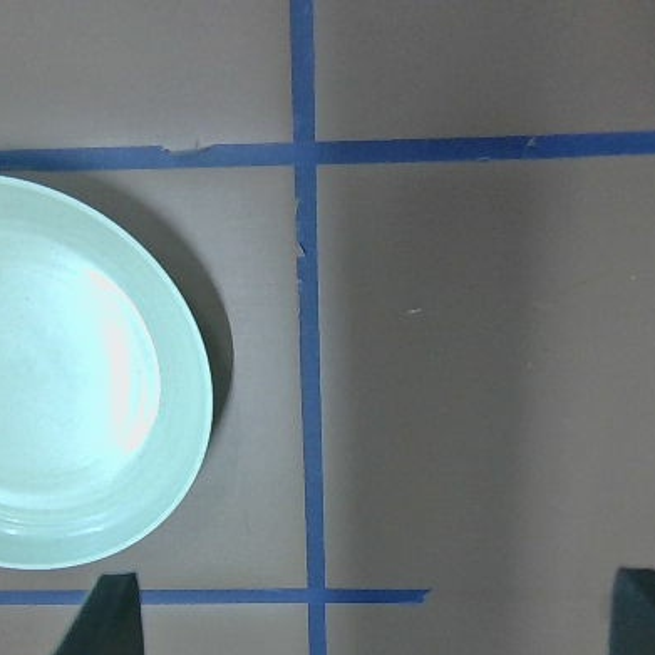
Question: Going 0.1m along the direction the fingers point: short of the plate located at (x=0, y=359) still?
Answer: Yes.

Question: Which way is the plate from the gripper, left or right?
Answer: Left.

